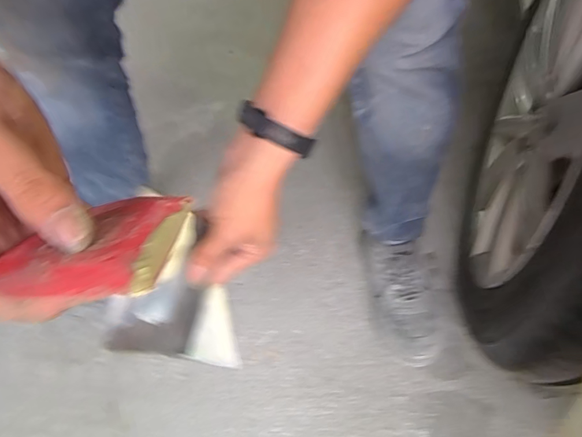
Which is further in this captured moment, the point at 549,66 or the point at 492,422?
the point at 492,422

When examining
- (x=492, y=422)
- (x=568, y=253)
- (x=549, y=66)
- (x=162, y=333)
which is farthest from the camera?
(x=492, y=422)

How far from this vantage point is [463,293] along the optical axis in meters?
0.59

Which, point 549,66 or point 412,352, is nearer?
point 549,66

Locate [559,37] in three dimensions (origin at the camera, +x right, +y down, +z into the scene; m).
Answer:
(0.297, -0.196, 0.436)

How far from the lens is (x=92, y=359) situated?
0.62 metres

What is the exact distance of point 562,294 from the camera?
0.943 feet

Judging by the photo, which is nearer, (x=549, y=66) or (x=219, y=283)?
(x=219, y=283)

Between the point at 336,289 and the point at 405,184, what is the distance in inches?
10.06

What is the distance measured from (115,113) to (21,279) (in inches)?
15.32

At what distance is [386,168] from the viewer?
0.49 meters

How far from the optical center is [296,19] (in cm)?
30.5

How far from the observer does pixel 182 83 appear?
108.4 centimetres

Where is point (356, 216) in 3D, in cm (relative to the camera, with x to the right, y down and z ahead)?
(13.1, -0.1, 76.5)

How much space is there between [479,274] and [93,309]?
58.8 cm

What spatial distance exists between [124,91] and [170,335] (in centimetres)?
33.1

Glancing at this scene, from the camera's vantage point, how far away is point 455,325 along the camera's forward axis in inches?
23.56

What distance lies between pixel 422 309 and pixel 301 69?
42.6cm

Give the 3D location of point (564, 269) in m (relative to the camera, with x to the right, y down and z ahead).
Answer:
(0.215, 0.040, 0.288)

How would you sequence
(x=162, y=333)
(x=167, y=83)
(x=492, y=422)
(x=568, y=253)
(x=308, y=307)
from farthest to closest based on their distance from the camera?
(x=167, y=83) > (x=308, y=307) > (x=492, y=422) > (x=162, y=333) > (x=568, y=253)

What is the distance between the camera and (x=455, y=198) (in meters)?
0.71

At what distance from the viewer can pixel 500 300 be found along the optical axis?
406 mm

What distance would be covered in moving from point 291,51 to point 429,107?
179 mm
